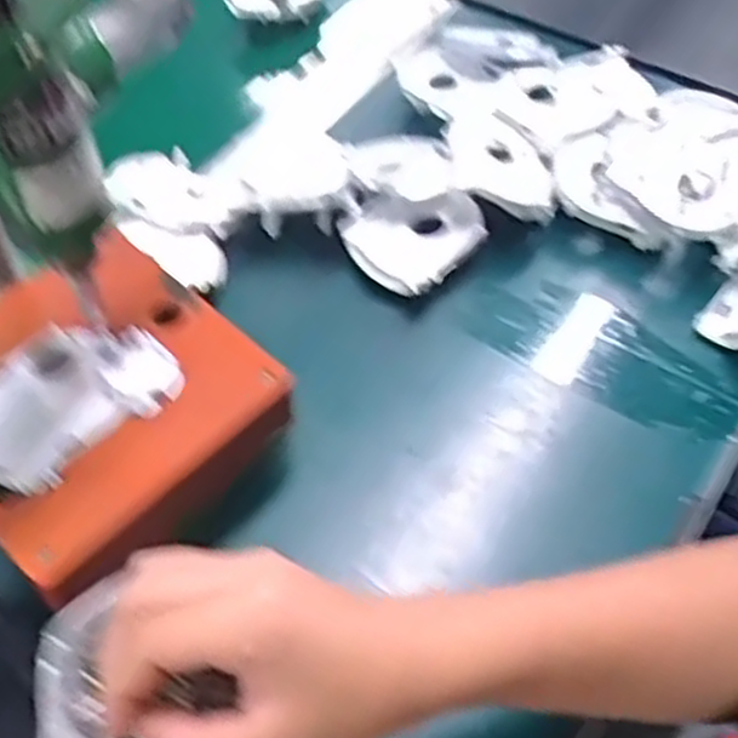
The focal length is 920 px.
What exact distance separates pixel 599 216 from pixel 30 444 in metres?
0.363

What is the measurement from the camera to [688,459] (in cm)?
50.3

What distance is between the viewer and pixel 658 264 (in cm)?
58.7

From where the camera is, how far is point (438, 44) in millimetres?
669

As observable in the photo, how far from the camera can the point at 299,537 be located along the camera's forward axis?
1.598ft

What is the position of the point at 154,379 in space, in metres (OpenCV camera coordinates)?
(-0.105, 0.005, 0.447)

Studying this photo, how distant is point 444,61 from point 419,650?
0.470 m

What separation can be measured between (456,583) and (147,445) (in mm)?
169

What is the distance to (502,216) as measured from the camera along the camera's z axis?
57.8 centimetres

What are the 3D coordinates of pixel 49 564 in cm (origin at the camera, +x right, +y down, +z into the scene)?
(-13.8, 8.4, 39.8)

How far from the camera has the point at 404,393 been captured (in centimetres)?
52.9

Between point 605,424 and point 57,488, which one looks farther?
point 605,424

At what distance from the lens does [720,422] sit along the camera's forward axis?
515 millimetres

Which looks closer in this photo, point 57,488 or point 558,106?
point 57,488

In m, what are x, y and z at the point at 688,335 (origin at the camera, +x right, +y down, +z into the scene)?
(0.189, -0.021, 0.546)

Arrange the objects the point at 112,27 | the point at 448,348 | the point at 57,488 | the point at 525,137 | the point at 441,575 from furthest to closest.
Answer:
the point at 525,137 > the point at 448,348 > the point at 441,575 > the point at 57,488 > the point at 112,27

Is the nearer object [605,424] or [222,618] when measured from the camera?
[222,618]

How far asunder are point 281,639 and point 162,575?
53 mm

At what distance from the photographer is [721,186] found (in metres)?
0.556

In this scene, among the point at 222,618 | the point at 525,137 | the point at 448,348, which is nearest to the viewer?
the point at 222,618

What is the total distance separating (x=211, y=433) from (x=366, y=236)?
0.620 feet

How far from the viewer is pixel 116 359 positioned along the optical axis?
1.491 ft

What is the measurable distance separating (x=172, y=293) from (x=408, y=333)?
0.478 ft
